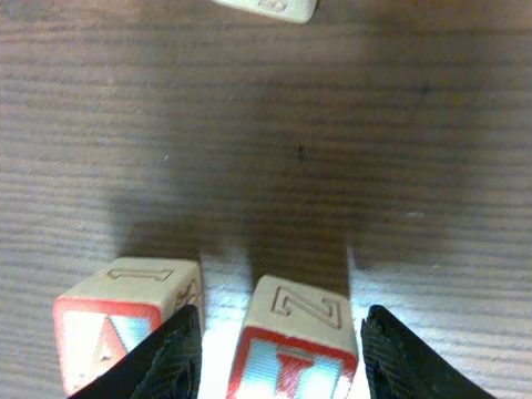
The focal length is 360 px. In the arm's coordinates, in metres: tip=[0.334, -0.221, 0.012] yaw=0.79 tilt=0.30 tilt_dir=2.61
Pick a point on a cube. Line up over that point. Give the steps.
Cube: pixel (114, 308)
Going straight down, the gripper lands at: (275, 327)
Offset right in the picture ≈ -0.038 m
Offset up in the picture ≈ 0.007 m
Picture right, in the arm's axes = (cos(yaw), sin(yaw)) = (cos(0.79), sin(0.79)) = (0.704, 0.710)
Picture up, in the arm's axes = (-sin(yaw), cos(yaw)) = (-0.710, 0.704)
Move = offset right × picture right + offset up × picture up = -0.038 × (0.704, 0.710) + 0.007 × (-0.710, 0.704) = (-0.032, -0.022) m
New position = tip + move = (0.334, -0.221) + (-0.032, -0.022) = (0.302, -0.243) m
Distance to move = √((-0.032)² + (-0.022)²) = 0.039 m
Lined up before the move (within 0.02 m)? 0.039 ≥ 0.02, so no
